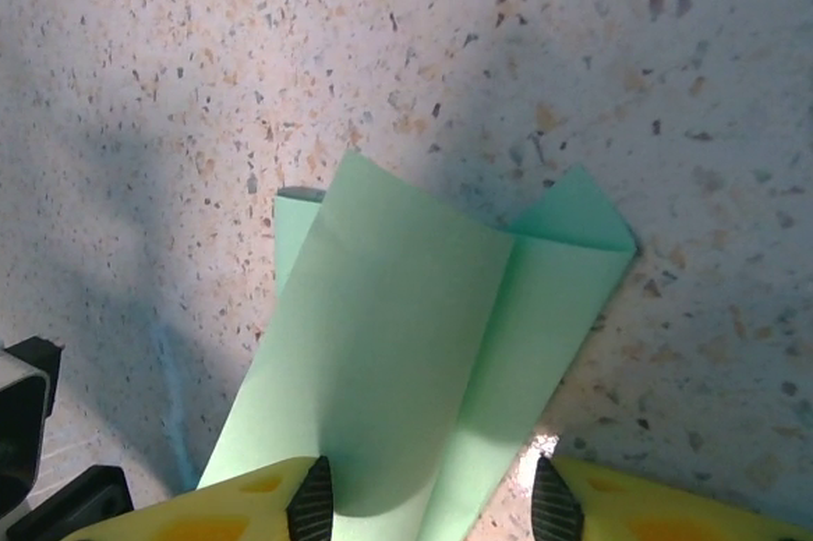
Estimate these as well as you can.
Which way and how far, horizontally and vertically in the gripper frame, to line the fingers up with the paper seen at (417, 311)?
3 mm left, then 29 mm up

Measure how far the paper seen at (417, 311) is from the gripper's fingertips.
30 mm

